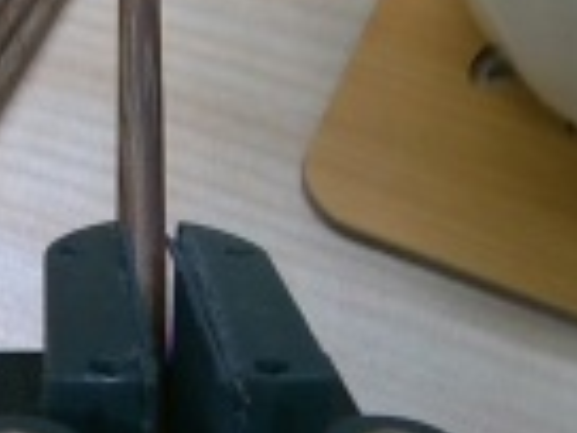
Operator: Which has more distance from the camera: point (243, 418) or point (405, 154)?
A) point (243, 418)
B) point (405, 154)
Robot: B
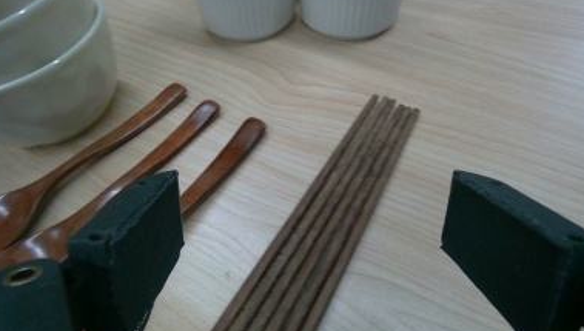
Operator: Which has more distance from the camera: point (293, 217) or point (510, 28)?
A) point (510, 28)
B) point (293, 217)
Robot: A
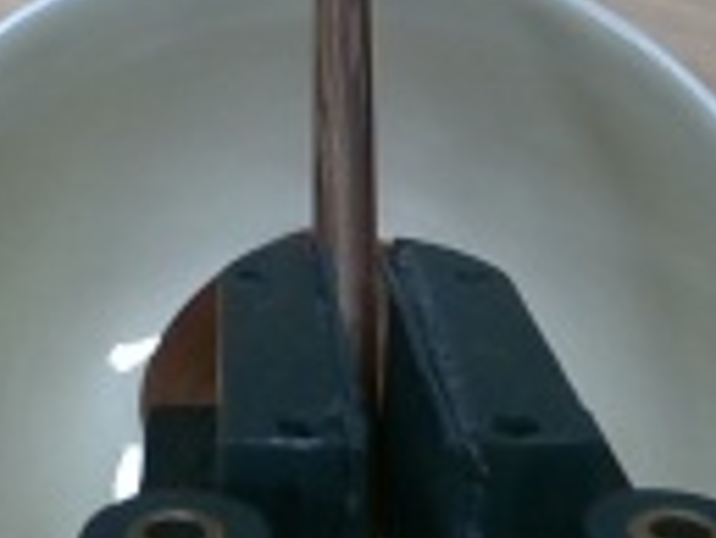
Operator: Which has more distance from the camera: point (24, 324) or point (541, 463)?
A) point (24, 324)
B) point (541, 463)
Robot: A
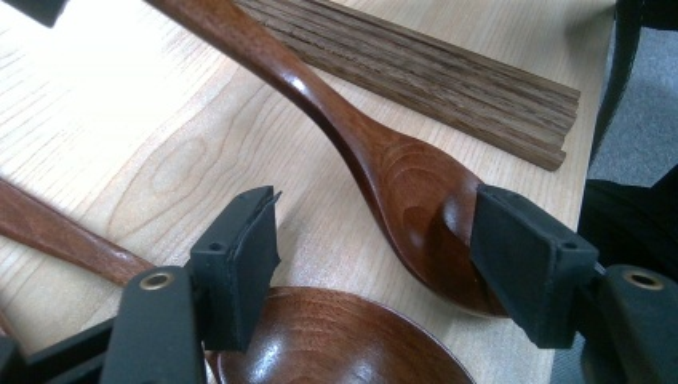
Operator: Which has more distance from the camera: point (579, 96) or point (386, 354)?
A) point (579, 96)
B) point (386, 354)
Robot: A
